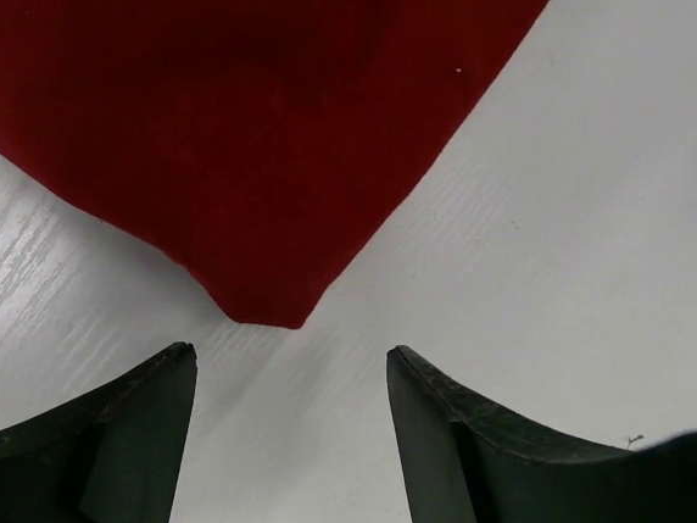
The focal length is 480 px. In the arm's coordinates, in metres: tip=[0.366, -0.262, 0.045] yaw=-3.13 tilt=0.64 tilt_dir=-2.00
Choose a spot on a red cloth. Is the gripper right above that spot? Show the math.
Red cloth: at (249, 133)
Spot straight below the gripper: (275, 326)
Error right in the image: about -0.007 m
Error up in the image: about 0.065 m
Image right, in the arm's axes = (cos(yaw), sin(yaw)) = (cos(-3.13), sin(-3.13)) = (-1.000, -0.012)
Image up, in the arm's axes = (-sin(yaw), cos(yaw)) = (0.012, -1.000)
Move = error right * image right + error up * image up = -0.007 * (-1.000, -0.012) + 0.065 * (0.012, -1.000) = (0.008, -0.065) m
Target = tip + move = (0.366, -0.262) + (0.008, -0.065) = (0.374, -0.327) m
Distance to move = sqrt(0.008^2 + (-0.065)^2) = 0.065 m
Lined up (within 0.02 m)? 0.065 >= 0.02, so no
